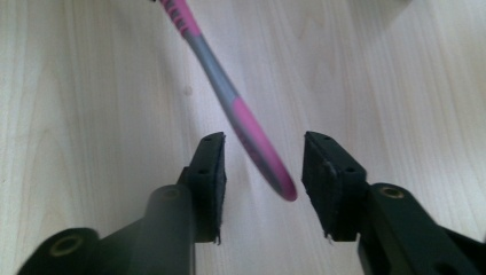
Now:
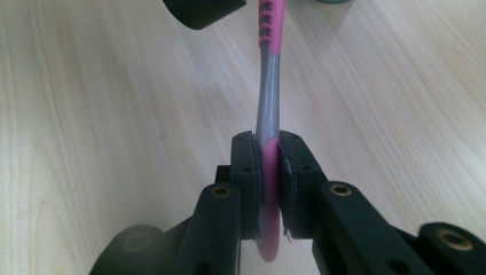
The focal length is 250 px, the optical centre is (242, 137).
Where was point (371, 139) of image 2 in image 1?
[392, 148]
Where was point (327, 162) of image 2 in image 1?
hidden
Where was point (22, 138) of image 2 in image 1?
[30, 52]
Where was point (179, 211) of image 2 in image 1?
hidden
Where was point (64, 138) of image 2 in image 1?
[79, 65]
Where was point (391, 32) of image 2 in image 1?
[438, 45]
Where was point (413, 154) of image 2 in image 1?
[425, 172]
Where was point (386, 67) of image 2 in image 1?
[424, 79]
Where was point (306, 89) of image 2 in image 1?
[343, 81]
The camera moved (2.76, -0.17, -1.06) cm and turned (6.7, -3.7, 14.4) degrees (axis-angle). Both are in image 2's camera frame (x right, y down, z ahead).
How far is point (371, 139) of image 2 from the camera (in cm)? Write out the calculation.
Match in image 1: (392, 148)
Lens distortion: small
With the camera's turn undone = (392, 148) rotated by (-6.7, 3.7, -14.4) degrees = (417, 137)
Parallax in x = 417 - 371 = 46 px
Pixels from centre = 417 - 242 = 175 px
Depth = (focal length · move right - pixels from centre · move ahead) / parallax = (250 · 2.76 - 175 · (-1.06)) / 46 = (690 - (-185.5)) / 46 = 875.5 / 46 = 19.0 cm
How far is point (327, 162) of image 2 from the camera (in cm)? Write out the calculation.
Match in image 1: hidden, so can't triangulate
Estimated depth ≈ 18.1 cm
